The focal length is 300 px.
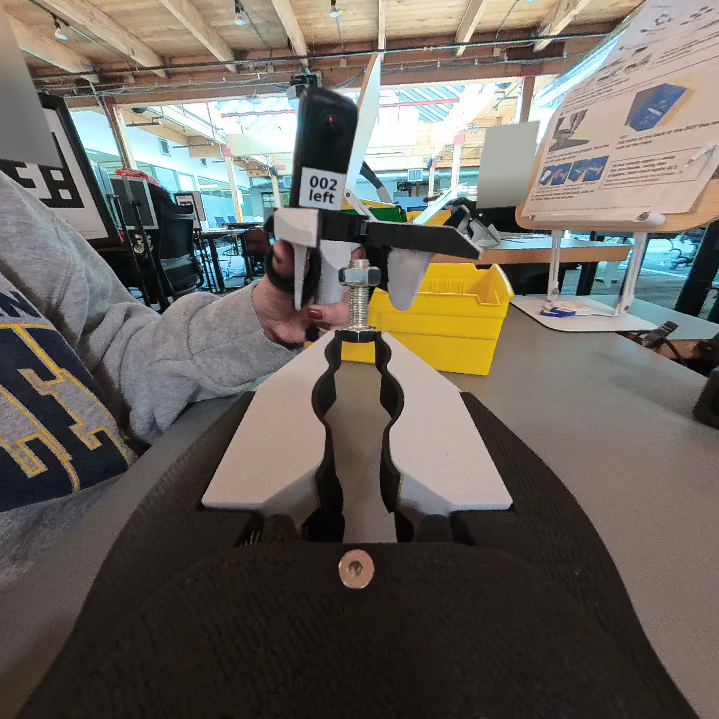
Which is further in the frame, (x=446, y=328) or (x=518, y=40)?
(x=518, y=40)

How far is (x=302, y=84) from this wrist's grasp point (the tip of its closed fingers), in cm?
610.9

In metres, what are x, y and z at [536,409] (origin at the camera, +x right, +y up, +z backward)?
(0.178, -0.051, -0.303)

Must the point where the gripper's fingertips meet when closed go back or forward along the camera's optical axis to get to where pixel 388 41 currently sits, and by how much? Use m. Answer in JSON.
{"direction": "forward", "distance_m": 4.569}

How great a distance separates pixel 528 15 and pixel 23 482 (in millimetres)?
7051

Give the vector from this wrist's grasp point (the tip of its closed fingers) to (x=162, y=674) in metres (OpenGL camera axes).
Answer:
(-0.026, -0.055, 0.114)

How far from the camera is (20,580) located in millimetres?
173

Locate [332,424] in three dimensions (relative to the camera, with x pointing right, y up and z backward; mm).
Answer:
(-26, -64, -295)

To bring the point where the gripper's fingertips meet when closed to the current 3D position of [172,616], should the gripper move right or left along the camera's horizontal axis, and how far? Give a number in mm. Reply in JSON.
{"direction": "left", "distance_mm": 28}

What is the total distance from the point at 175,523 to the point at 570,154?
75.4 cm

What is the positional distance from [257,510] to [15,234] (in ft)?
1.078

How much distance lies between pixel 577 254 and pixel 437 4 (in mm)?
5680

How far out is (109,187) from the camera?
5.614 feet

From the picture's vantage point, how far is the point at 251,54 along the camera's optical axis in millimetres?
4881

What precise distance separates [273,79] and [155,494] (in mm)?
6841

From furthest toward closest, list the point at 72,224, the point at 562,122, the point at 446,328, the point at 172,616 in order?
the point at 72,224, the point at 562,122, the point at 446,328, the point at 172,616

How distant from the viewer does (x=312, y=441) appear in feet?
0.257

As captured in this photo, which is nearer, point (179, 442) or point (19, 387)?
point (19, 387)

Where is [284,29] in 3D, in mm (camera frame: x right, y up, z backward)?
(-1091, 4767, -4361)

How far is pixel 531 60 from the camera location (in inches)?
185.21

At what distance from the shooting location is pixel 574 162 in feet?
1.760

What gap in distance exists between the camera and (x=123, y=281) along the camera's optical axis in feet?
6.892

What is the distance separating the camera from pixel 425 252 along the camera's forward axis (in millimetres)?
199

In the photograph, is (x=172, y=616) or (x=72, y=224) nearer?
(x=172, y=616)

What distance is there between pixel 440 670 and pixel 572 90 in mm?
829

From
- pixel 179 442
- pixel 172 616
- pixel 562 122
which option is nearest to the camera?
pixel 172 616

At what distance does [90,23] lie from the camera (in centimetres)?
359.2
